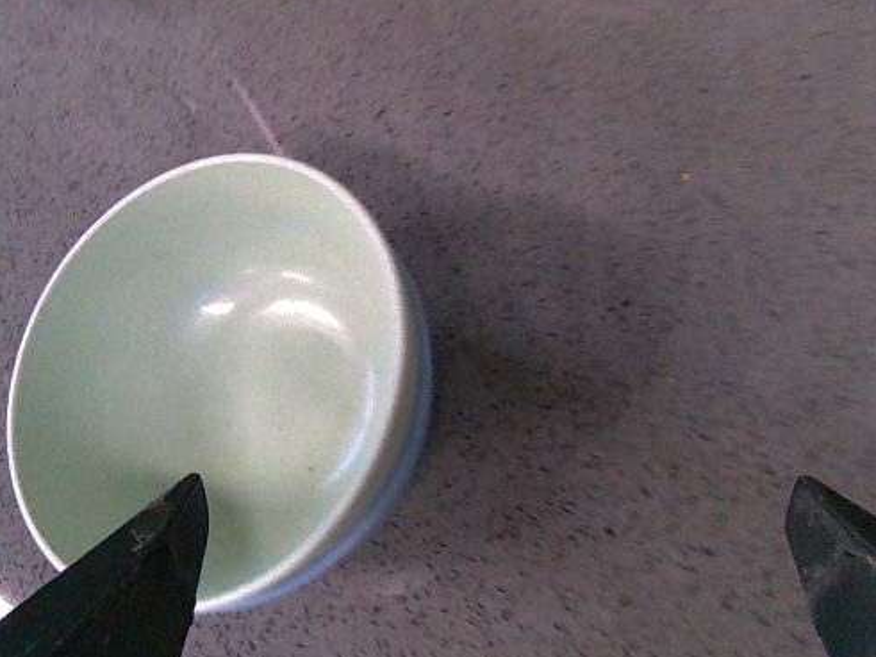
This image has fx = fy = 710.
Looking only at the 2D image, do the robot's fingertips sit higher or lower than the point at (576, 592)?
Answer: higher
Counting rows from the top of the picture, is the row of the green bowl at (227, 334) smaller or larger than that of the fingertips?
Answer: smaller
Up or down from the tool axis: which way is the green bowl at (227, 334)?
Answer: down
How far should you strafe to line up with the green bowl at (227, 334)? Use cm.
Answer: 8.4 centimeters left
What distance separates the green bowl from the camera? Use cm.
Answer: roughly 27.3 centimeters
